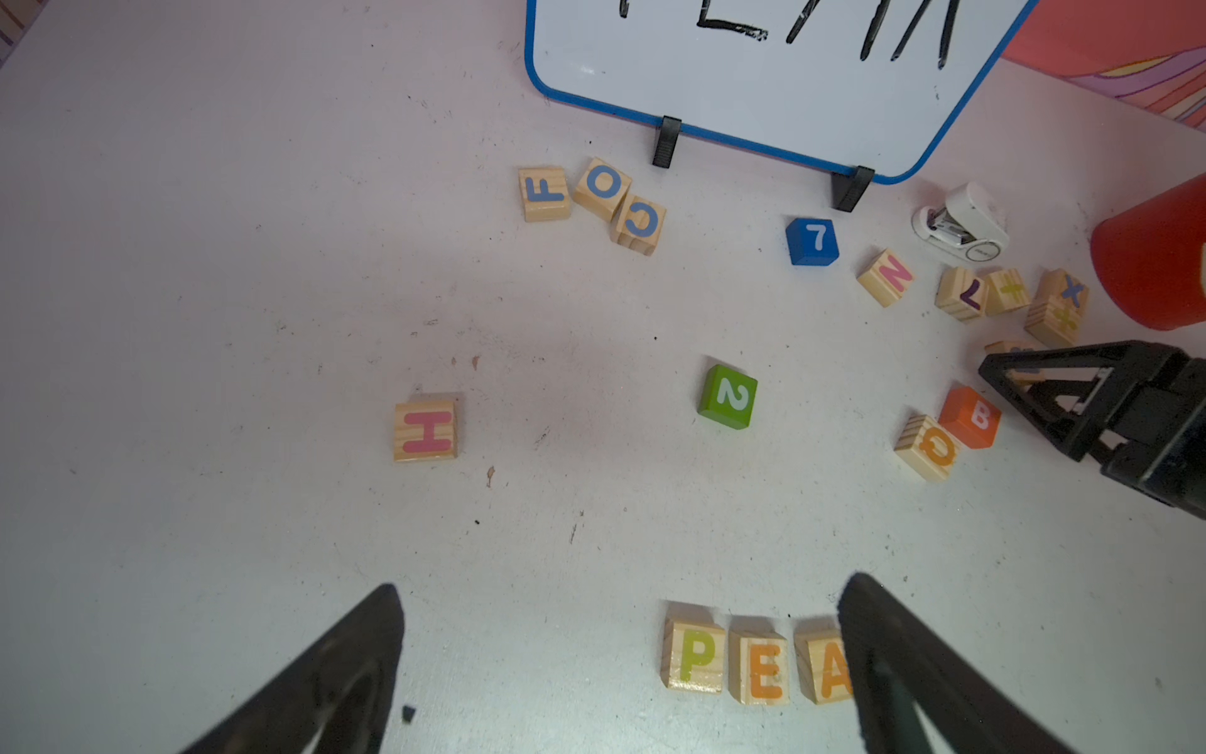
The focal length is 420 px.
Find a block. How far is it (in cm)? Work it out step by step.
Location: (424, 422)
Edge pixels: (395, 432), (455, 429)
Span in pixels = √((455 − 395)² + (432 − 429)²) = 60 px
Actual span ≈ 3.1 cm
Distance from the camera = focal length × actual span / span in pixels = 420 × 3.1 / 60 = 21.7 cm
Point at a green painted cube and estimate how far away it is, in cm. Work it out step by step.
Location: (726, 401)
Edge pixels: (720, 422), (737, 372)
Span in pixels = √((737 − 720)² + (422 − 372)²) = 53 px
Actual span ≈ 3.2 cm
Distance from the camera = focal length × actual span / span in pixels = 420 × 3.2 / 53 = 25.4 cm
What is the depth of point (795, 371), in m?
0.293
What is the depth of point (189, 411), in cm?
22.1
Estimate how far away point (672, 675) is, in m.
0.219
